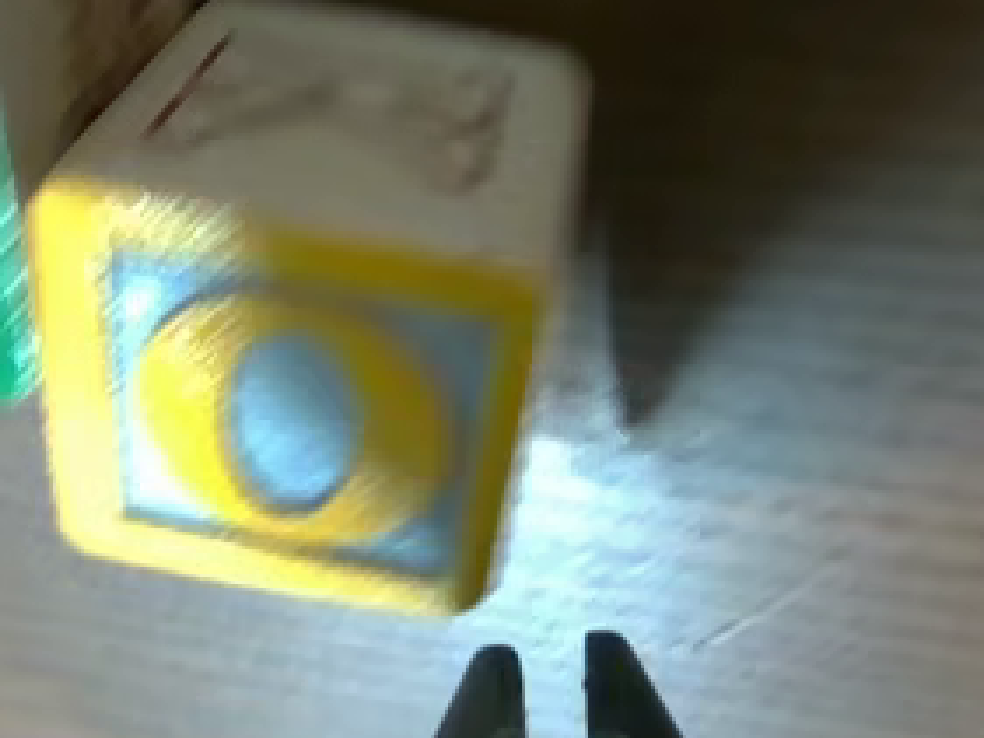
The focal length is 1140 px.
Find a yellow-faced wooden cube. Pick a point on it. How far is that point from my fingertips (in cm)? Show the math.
Where the fingertips would meet: at (518, 733), depth ≈ 9.5 cm
Yellow-faced wooden cube: at (302, 215), depth ≈ 6.2 cm
Forward = object depth - fingertip depth = 6.2 - 9.5 = -3.3 cm
Right of the fingertips ≈ -1.2 cm
Down from the fingertips ≈ -4.0 cm
Straight-line distance = √(forward² + right² + down²) = √((-3.3)² + (-1.2)² + (-4.0)²) = 5.3 cm
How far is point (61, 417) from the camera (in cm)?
7.0
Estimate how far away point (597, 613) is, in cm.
12.1
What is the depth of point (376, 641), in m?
0.128
